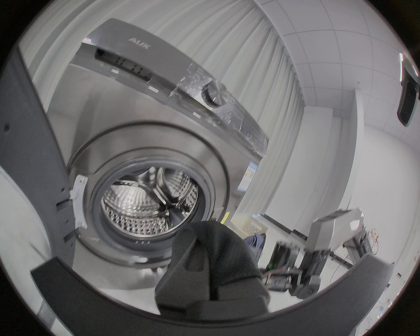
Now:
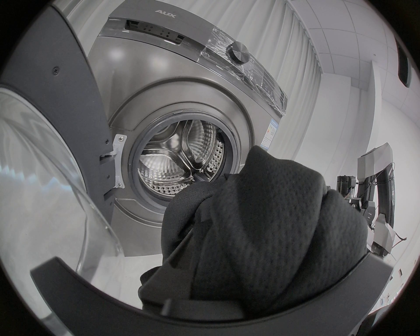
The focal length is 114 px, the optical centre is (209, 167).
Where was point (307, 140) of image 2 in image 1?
[289, 172]
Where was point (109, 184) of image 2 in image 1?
[68, 228]
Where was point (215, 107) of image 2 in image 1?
[187, 154]
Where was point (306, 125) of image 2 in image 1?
[288, 158]
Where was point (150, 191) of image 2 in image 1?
[115, 230]
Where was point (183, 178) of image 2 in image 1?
[158, 212]
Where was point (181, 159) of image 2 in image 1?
[155, 194]
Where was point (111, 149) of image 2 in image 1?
[68, 195]
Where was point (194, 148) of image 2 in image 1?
[171, 183]
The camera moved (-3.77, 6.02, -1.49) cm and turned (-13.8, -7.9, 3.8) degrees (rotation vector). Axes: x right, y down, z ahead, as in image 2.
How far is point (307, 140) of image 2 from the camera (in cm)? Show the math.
Match in image 1: (289, 172)
Lens distortion: too large to triangulate
Estimated depth ~ 178.9 cm
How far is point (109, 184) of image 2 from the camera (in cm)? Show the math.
Match in image 1: (68, 228)
Lens distortion: too large to triangulate
Estimated depth ~ 17.1 cm
